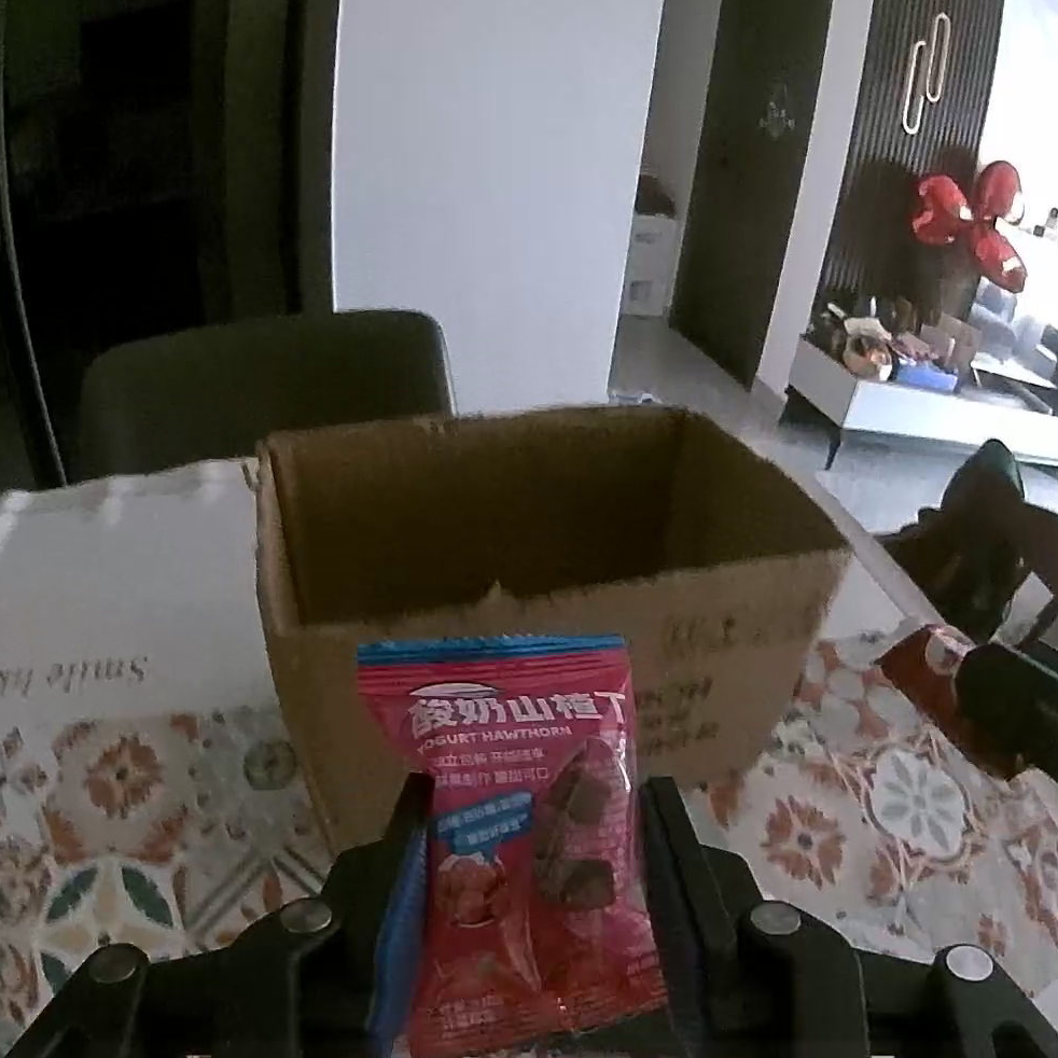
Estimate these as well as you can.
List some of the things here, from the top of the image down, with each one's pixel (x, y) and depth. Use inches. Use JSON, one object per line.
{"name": "red balloon", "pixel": [998, 186], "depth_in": 68.0}
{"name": "red balloon", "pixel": [944, 210], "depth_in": 70.0}
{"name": "red balloon", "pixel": [998, 260], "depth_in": 68.3}
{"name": "dark green chair", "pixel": [150, 405], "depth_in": 20.5}
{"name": "brown cardboard box", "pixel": [656, 528], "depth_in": 15.7}

